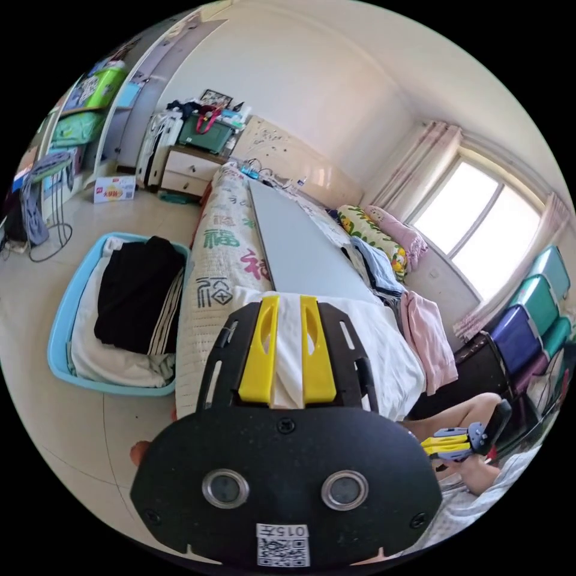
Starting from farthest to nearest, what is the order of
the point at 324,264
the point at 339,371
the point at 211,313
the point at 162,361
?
the point at 324,264, the point at 162,361, the point at 211,313, the point at 339,371

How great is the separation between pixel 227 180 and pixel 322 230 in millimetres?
721

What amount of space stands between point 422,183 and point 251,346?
2663 mm

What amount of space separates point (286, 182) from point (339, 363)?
6.383 ft

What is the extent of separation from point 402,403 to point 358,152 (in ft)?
9.564

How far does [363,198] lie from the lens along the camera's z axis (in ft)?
7.801

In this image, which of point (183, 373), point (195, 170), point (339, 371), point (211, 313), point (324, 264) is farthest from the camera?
point (195, 170)

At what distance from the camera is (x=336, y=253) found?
0.811 m

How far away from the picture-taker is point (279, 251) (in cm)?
47.6

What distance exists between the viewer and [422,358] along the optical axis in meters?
0.465

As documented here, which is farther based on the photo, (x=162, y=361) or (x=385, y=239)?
(x=385, y=239)

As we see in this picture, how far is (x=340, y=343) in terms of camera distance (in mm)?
82

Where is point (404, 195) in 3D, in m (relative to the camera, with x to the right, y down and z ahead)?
(1.525, -1.317, 1.722)

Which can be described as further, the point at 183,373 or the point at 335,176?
the point at 335,176

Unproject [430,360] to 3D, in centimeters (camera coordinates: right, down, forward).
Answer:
(51.4, 24.3, 46.0)

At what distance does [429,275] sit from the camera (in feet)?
5.069

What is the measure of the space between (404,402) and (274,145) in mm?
2446

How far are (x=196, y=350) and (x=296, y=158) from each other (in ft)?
7.873

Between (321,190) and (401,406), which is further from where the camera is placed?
(321,190)

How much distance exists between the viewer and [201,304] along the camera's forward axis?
256 mm

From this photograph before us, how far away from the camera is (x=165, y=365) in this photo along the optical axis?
1.228ft

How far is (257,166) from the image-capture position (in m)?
1.350

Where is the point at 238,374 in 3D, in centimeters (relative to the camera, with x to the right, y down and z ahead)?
(-2.3, 3.5, 6.7)
